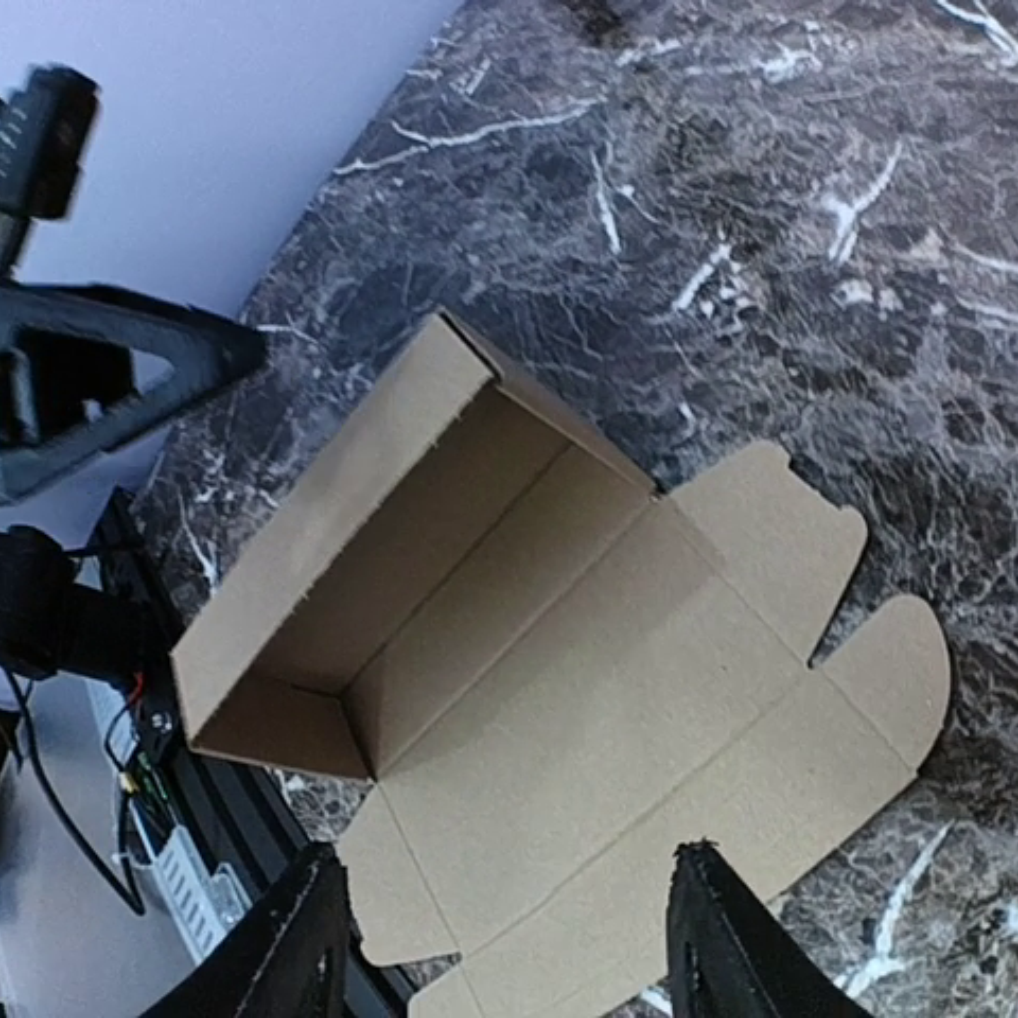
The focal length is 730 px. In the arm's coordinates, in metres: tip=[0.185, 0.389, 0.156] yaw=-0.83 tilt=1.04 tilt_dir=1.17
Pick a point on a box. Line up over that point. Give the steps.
Box: pixel (474, 620)
Going straight down, the gripper lands at: (782, 845)
Error right in the image ≈ -0.123 m
Error up in the image ≈ 0.100 m
Image right, in the arm's axes = (cos(yaw), sin(yaw)) = (cos(-0.83), sin(-0.83)) = (0.675, -0.738)
Image up, in the arm's axes = (-sin(yaw), cos(yaw)) = (0.738, 0.675)
Move = error right × image right + error up × image up = -0.123 × (0.675, -0.738) + 0.100 × (0.738, 0.675) = (-0.009, 0.158) m
Goal = tip + move = (0.185, 0.389) + (-0.009, 0.158) = (0.176, 0.547) m
Distance to move = √((-0.009)² + 0.158²) = 0.158 m
Already lined up (within 0.02 m)? 0.158 ≥ 0.02, so no
